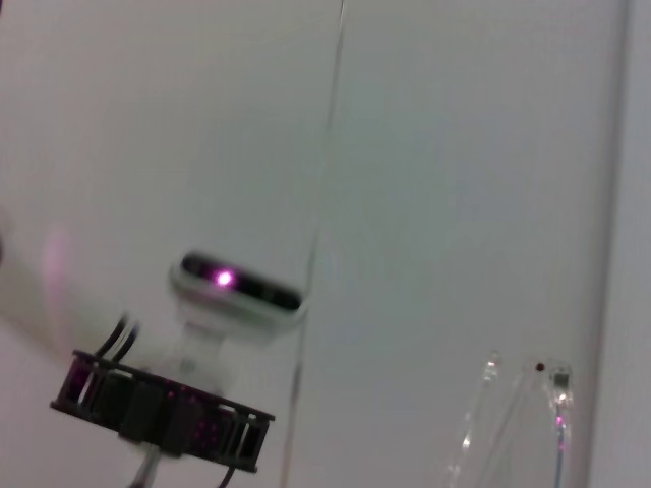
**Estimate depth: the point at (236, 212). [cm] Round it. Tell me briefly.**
79 cm.

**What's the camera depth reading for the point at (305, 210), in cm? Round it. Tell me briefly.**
It's roughly 79 cm from the lens.

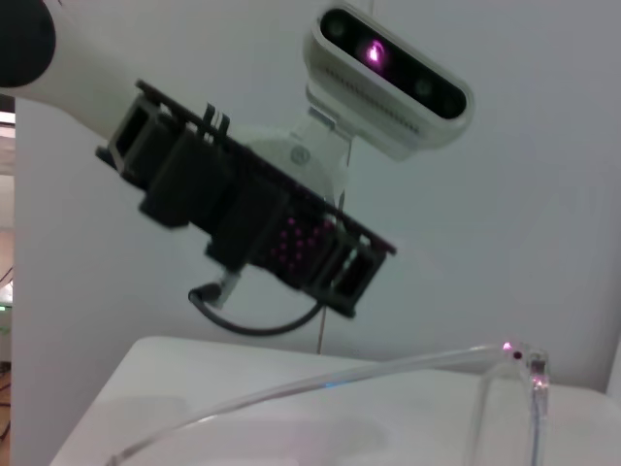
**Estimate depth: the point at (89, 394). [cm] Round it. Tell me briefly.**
78 cm.

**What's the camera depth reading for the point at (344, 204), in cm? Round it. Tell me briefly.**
It's roughly 73 cm from the lens.

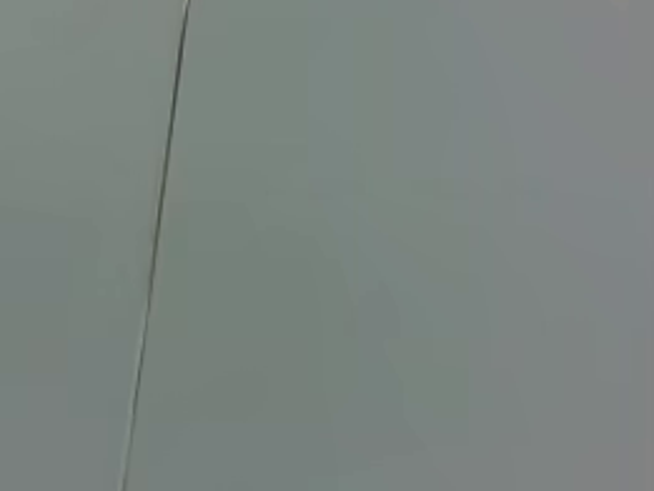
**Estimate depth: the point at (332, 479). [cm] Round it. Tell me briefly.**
79 cm.

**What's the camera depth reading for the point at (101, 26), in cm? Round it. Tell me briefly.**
It's roughly 83 cm from the lens.

